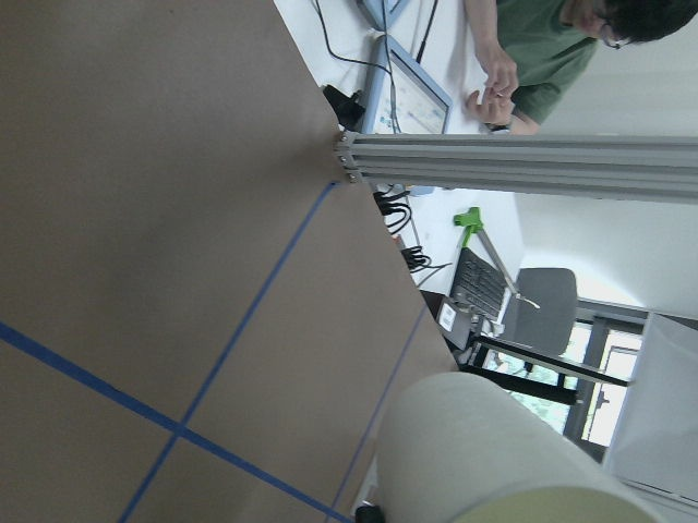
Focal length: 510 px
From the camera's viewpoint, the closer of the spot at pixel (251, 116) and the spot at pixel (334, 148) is the spot at pixel (251, 116).
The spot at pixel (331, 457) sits 77.0 cm from the camera.
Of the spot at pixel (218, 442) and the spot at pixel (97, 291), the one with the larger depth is the spot at pixel (218, 442).
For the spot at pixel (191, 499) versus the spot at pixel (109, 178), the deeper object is the spot at pixel (191, 499).
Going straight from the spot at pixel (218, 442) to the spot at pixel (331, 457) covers 25.6 cm.
